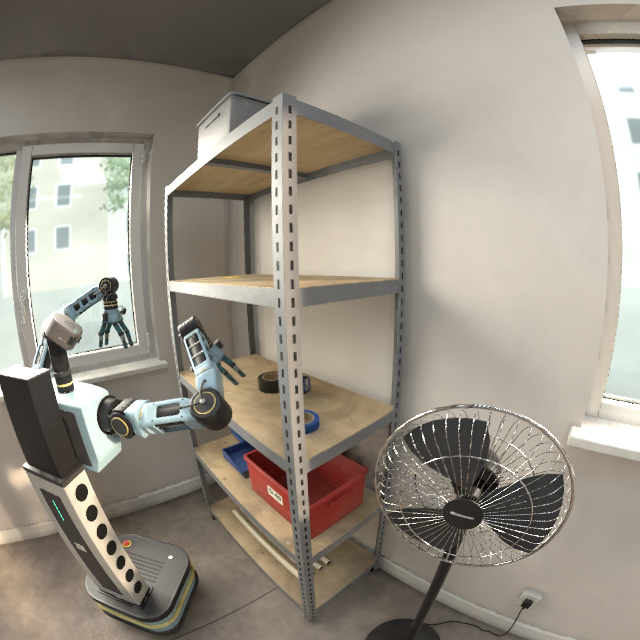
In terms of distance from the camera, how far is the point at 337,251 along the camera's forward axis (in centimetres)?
112.5

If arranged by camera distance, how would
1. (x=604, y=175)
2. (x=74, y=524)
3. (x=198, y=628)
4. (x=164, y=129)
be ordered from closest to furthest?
1. (x=604, y=175)
2. (x=74, y=524)
3. (x=198, y=628)
4. (x=164, y=129)

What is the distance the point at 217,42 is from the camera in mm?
1132

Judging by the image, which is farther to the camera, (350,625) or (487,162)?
(350,625)

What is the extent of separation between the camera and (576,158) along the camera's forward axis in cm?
48.9

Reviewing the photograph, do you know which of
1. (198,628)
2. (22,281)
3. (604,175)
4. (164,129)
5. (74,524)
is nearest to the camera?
(604,175)

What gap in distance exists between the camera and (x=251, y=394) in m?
1.11

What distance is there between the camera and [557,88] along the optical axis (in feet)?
1.51

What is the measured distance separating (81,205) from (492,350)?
11.484 ft

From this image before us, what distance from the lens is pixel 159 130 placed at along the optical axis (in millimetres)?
1330

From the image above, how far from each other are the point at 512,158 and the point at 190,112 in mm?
1695

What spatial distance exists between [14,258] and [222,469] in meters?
1.49

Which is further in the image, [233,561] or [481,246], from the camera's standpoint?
[233,561]

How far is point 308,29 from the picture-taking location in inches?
39.96

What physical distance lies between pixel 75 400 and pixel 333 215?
3.488 feet

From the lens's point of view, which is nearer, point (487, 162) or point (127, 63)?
point (487, 162)

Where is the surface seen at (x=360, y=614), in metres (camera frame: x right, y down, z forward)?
(0.175, 1.275, 0.900)

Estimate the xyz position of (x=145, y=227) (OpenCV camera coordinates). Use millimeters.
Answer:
(-963, -510, 1470)

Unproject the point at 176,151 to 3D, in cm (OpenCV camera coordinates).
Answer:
(-80.4, -94.4, 142.8)

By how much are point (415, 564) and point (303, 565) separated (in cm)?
60.9

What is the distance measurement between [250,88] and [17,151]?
1.35m

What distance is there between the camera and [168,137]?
1.38 metres

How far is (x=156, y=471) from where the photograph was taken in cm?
155.9
